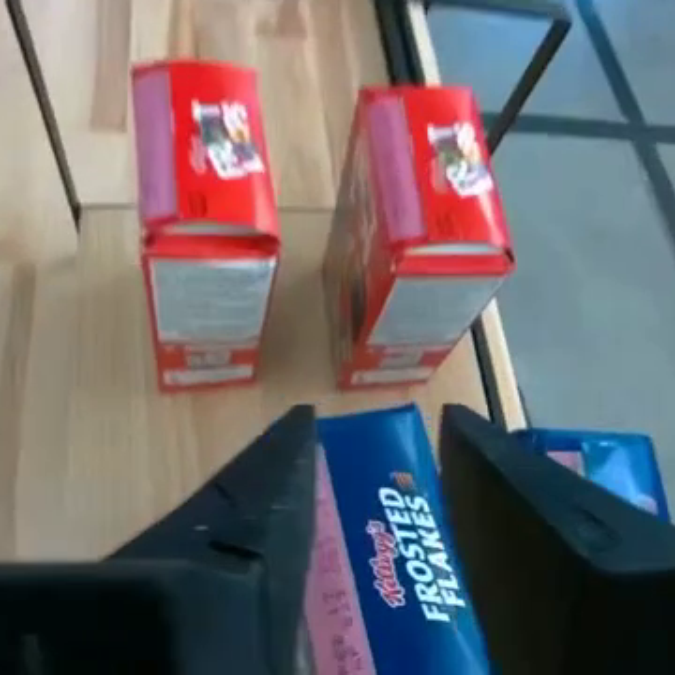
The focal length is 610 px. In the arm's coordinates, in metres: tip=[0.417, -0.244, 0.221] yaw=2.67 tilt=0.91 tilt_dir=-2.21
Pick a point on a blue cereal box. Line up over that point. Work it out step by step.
Blue cereal box: pixel (389, 617)
Spot straight below the gripper: (344, 497)
Offset right in the image ≈ 0.011 m
Offset up in the image ≈ -0.026 m
Image right, in the arm's axes = (cos(yaw), sin(yaw)) = (cos(2.67), sin(2.67)) = (-0.891, 0.454)
Image up, in the arm's axes = (-sin(yaw), cos(yaw)) = (-0.454, -0.891)
Move = offset right × image right + offset up × image up = 0.011 × (-0.891, 0.454) + (-0.026) × (-0.454, -0.891) = (0.002, 0.028) m
New position = tip + move = (0.417, -0.244) + (0.002, 0.028) = (0.419, -0.216) m
Distance to move = √(0.002² + 0.028²) = 0.028 m
Lined up to begin with (within 0.02 m)? 0.028 ≥ 0.02, so no
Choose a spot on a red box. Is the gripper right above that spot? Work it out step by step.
Red box: pixel (419, 254)
Spot straight below the gripper: (344, 497)
Offset right in the image ≈ 0.023 m
Offset up in the image ≈ 0.074 m
Image right, in the arm's axes = (cos(yaw), sin(yaw)) = (cos(2.67), sin(2.67)) = (-0.891, 0.454)
Image up, in the arm's axes = (-sin(yaw), cos(yaw)) = (-0.454, -0.891)
Move = offset right × image right + offset up × image up = 0.023 × (-0.891, 0.454) + 0.074 × (-0.454, -0.891) = (-0.054, -0.055) m
New position = tip + move = (0.417, -0.244) + (-0.054, -0.055) = (0.363, -0.299) m
Distance to move = √((-0.054)² + (-0.055)²) = 0.077 m
Lined up (within 0.02 m)? 0.077 ≥ 0.02, so no
